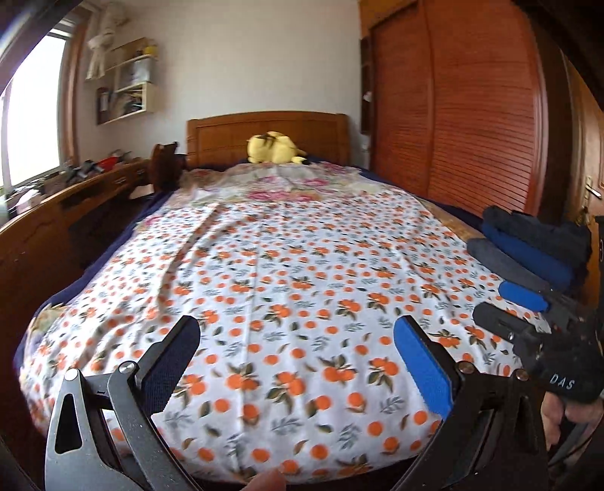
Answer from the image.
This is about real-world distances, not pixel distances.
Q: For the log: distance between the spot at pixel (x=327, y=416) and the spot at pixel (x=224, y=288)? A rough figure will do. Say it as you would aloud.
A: Thirty-five centimetres.
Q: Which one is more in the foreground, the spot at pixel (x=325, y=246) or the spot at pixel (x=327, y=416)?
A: The spot at pixel (x=327, y=416).
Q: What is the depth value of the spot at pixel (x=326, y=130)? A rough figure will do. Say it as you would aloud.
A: One hundred ninety-four centimetres.
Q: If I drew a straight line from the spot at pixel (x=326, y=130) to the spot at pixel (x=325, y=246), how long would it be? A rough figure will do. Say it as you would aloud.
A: One hundred seventy-three centimetres.
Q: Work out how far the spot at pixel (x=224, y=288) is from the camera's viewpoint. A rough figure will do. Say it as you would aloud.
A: Forty-nine centimetres.
